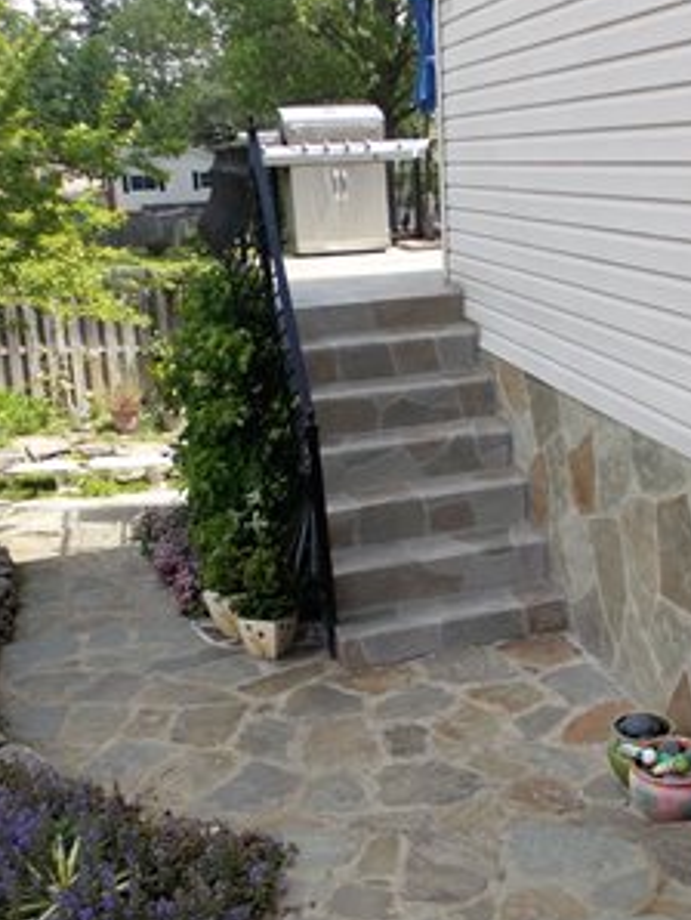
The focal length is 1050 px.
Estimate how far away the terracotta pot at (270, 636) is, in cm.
433.2
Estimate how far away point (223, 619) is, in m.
4.602
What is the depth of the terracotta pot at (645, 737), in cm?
327.5
